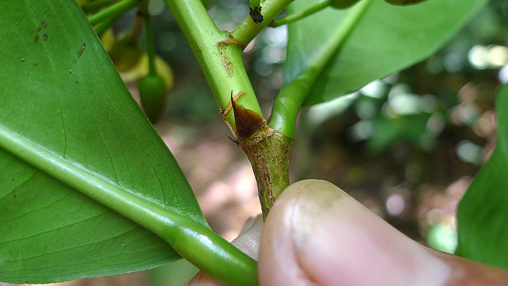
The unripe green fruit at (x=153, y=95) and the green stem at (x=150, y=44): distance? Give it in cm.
1.2 cm
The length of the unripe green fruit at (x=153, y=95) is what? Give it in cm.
1.1 cm
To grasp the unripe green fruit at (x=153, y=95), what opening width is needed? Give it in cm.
0.6 cm
